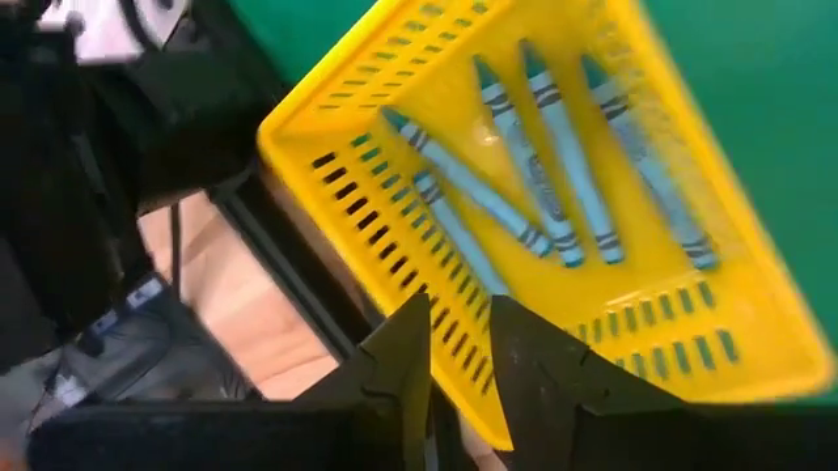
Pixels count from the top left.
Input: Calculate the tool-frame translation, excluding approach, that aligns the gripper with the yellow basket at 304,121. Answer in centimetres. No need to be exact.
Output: 5 left, 4 up
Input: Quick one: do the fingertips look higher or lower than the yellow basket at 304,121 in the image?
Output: lower
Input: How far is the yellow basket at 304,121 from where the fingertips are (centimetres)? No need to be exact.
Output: 9
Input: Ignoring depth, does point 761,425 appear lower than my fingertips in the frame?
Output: yes
